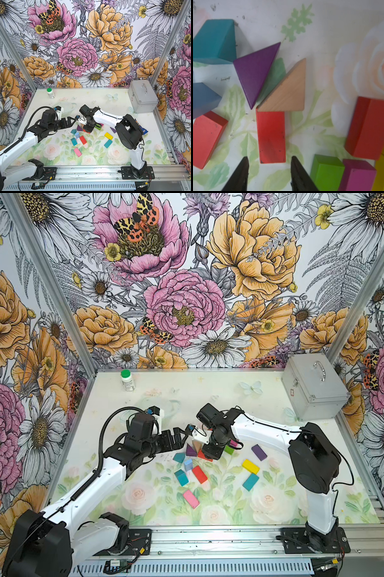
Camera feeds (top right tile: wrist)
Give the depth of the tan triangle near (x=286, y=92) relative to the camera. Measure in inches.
3.7 in
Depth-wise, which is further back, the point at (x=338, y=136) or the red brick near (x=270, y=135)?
the point at (x=338, y=136)
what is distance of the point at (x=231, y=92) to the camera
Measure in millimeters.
113 mm
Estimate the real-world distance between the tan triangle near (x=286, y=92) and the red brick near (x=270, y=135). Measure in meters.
0.049 m
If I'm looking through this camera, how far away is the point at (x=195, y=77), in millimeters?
105 mm
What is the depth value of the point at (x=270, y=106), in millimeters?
94 mm
